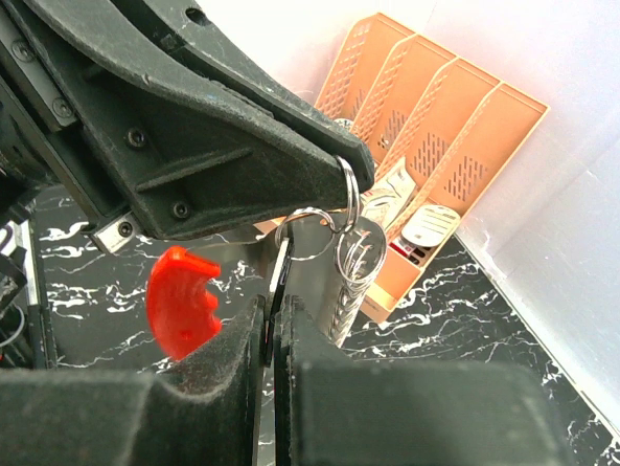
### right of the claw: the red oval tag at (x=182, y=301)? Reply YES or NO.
NO.

